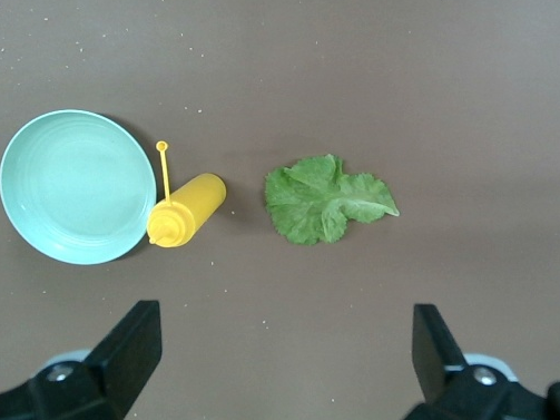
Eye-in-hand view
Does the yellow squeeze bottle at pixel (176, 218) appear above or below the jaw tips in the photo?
Above.
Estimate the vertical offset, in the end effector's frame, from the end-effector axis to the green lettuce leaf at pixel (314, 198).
3.8 centimeters down.
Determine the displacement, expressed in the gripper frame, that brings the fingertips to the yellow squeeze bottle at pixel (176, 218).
12.2 centimeters to the left, 2.7 centimeters down and 24.3 centimeters forward.
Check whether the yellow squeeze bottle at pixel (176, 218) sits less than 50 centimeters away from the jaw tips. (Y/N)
Y.
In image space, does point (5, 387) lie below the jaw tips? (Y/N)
Y.
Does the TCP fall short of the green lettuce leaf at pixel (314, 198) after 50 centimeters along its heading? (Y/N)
N.
